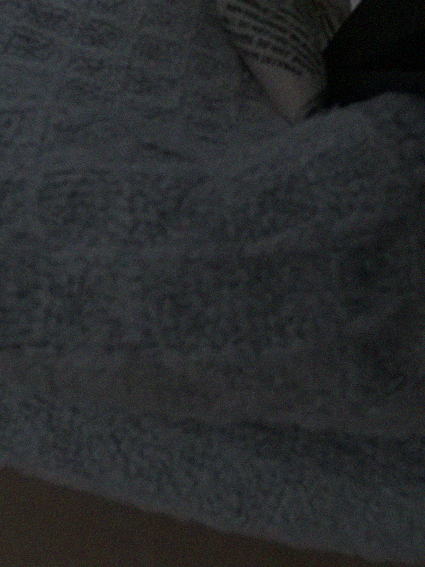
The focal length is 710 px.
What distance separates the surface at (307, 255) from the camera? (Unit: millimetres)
67 millimetres
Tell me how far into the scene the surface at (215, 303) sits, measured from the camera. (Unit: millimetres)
67 millimetres
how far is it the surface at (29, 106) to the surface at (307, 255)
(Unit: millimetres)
37 millimetres
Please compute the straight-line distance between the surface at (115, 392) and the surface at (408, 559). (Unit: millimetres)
33 millimetres
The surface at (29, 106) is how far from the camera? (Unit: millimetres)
80 millimetres
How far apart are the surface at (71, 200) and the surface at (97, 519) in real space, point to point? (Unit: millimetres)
31 millimetres
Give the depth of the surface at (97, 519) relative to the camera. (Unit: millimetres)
74 millimetres
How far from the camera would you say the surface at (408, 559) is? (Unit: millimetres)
74 millimetres
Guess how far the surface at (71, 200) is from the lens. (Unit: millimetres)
72 millimetres
